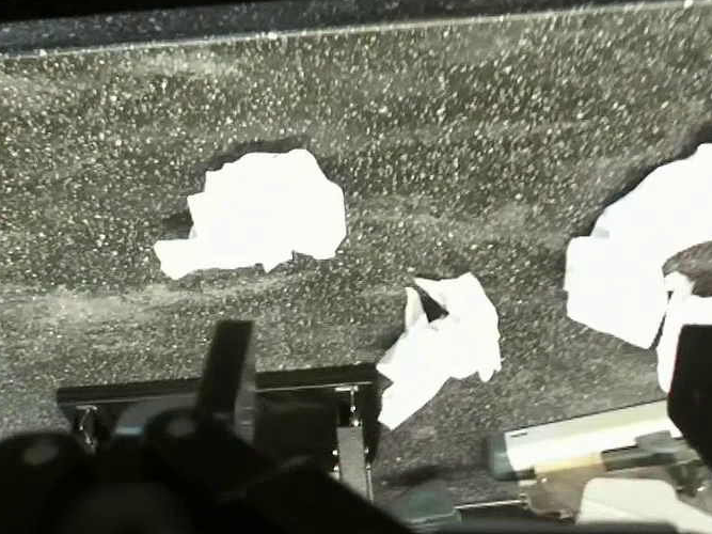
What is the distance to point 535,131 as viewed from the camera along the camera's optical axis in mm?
469

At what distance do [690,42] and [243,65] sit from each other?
242 mm

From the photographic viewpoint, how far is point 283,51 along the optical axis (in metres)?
0.420

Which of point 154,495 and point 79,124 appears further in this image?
point 79,124

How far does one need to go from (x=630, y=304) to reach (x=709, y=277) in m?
0.063

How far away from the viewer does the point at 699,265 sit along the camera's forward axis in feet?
1.853

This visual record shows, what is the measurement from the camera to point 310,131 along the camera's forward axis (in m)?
0.460

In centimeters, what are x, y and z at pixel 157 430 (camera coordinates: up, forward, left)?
(-2.4, 11.2, 2.9)

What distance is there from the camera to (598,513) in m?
0.677

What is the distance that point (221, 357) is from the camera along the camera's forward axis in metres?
0.139

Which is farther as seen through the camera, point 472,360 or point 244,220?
point 472,360

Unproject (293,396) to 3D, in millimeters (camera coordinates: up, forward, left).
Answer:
(-105, 639, 52)

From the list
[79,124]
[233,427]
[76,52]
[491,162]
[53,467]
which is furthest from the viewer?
[491,162]

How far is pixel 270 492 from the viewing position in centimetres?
9.3

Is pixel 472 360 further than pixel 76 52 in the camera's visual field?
Yes

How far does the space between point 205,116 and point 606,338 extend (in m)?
0.363

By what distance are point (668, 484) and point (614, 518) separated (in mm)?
60

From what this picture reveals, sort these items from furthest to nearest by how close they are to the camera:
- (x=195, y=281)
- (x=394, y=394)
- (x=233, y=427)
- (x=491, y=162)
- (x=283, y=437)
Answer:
1. (x=283, y=437)
2. (x=394, y=394)
3. (x=195, y=281)
4. (x=491, y=162)
5. (x=233, y=427)

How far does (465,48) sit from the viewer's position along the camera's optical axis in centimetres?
42.4

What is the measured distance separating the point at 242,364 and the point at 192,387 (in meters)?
0.524

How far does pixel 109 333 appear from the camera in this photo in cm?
59.4

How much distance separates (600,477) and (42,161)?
532 mm

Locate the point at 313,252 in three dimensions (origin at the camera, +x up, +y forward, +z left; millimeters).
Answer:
(10, 536, 30)
